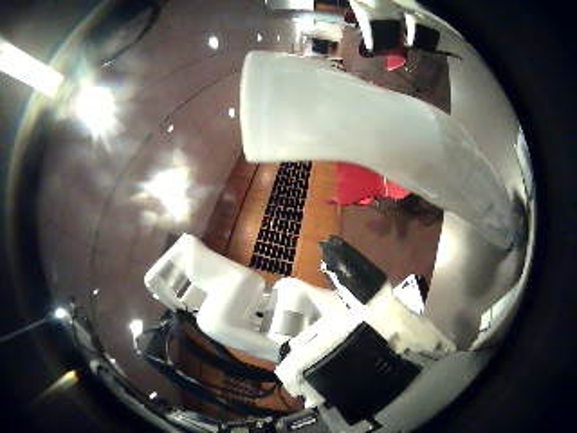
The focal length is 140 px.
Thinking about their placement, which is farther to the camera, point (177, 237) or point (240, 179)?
point (240, 179)

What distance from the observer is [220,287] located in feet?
0.702

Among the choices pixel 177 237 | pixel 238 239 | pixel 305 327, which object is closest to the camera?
pixel 305 327

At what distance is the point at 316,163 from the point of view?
375.2cm

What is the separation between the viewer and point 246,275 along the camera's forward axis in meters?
0.247

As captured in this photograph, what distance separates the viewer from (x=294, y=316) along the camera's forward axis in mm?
200

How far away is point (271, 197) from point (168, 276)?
128.55 inches

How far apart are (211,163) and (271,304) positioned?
3.455 metres

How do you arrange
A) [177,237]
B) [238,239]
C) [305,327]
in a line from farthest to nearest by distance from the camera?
[238,239], [177,237], [305,327]

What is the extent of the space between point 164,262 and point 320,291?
356 millimetres

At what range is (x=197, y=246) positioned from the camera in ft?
0.850

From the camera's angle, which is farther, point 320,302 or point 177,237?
point 177,237

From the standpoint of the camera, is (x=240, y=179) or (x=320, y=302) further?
(x=240, y=179)

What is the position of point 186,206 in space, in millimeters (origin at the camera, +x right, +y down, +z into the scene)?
(-2098, -141, 2505)

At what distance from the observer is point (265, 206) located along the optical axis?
3.384 m

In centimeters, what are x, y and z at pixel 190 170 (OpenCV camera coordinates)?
(-194.6, -87.0, 236.7)

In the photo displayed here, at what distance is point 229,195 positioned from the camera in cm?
348.2

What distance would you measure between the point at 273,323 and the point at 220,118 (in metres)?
3.769

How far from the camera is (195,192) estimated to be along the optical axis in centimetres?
266.1

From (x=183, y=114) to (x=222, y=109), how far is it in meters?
1.151

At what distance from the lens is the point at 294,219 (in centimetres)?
328.3

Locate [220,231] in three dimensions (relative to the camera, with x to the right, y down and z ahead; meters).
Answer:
(-1.608, 0.459, 3.184)

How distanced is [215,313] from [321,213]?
329.5 centimetres
